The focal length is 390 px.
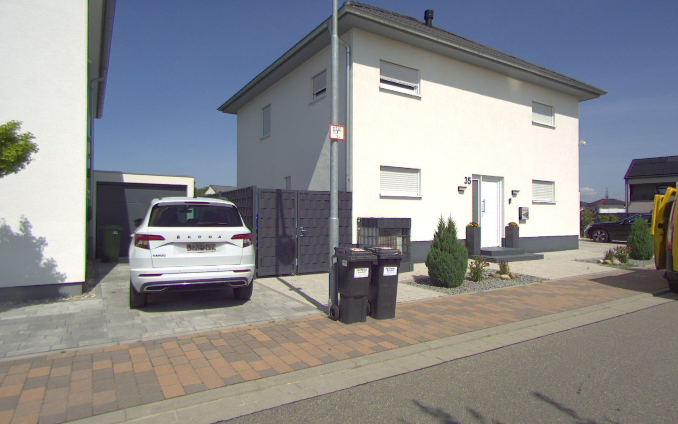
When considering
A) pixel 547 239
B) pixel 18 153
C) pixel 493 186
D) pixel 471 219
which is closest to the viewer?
pixel 18 153

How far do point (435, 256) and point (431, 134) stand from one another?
14.6ft

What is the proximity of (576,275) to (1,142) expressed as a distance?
10530 millimetres

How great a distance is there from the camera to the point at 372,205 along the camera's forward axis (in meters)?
9.95

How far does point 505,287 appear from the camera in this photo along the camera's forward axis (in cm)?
765

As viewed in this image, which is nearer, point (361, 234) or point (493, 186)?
point (361, 234)

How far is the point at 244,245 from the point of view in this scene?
578cm

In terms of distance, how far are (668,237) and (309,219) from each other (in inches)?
274

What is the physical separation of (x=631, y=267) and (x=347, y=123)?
8.16 m

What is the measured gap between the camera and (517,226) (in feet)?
43.9

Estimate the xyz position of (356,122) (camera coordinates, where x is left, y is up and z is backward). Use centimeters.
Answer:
(-44, 214, -971)

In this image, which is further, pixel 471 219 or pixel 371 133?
pixel 471 219

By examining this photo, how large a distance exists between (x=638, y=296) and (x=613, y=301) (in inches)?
30.9

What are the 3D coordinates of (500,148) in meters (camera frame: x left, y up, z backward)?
(-5.24, 1.99, -12.83)

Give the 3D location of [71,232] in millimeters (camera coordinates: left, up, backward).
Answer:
(4359, -313, -6303)

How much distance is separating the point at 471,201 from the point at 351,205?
4.54 meters

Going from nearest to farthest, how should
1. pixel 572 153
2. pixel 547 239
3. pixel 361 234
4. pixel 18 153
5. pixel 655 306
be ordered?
pixel 18 153 < pixel 655 306 < pixel 361 234 < pixel 547 239 < pixel 572 153

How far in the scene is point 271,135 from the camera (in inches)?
535

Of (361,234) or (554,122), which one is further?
(554,122)

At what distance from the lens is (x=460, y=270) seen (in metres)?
7.91

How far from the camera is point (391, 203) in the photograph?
1029 centimetres

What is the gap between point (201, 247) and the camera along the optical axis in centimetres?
563

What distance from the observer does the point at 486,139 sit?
12485mm
